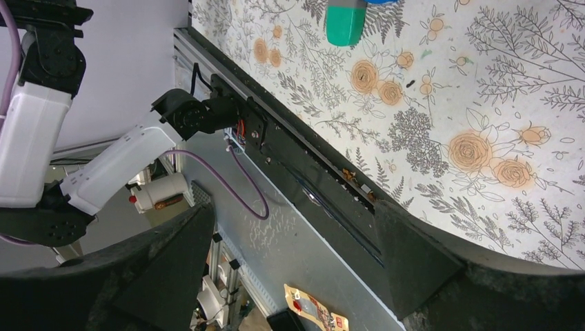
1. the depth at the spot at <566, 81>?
The spot at <566, 81> sits about 0.228 m away.
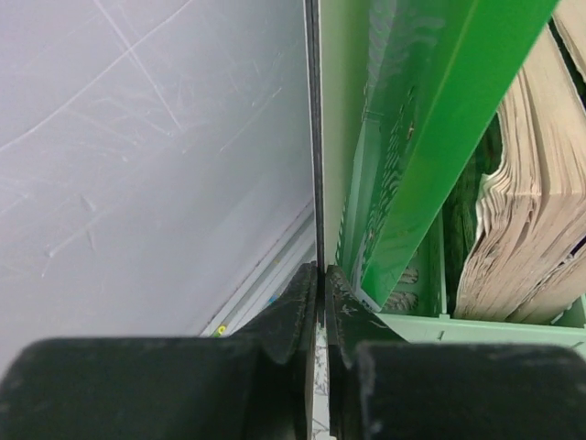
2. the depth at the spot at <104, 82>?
The spot at <104, 82> sits about 0.220 m away.
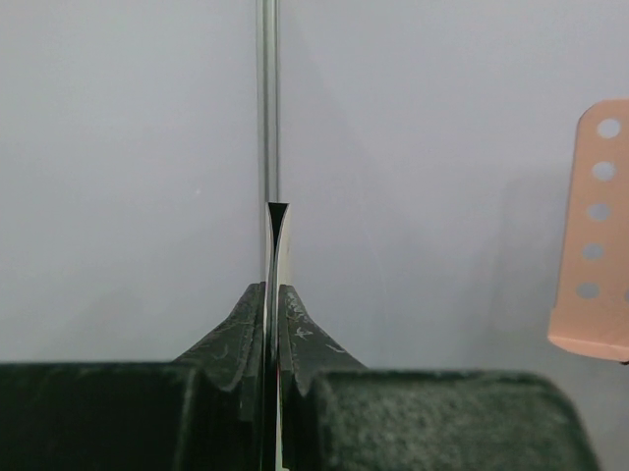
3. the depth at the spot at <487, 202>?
The spot at <487, 202> sits about 0.689 m away.
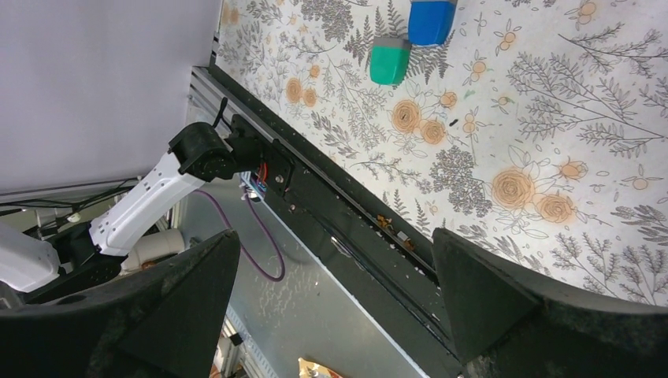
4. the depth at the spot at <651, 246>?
The spot at <651, 246> sits about 0.275 m away.
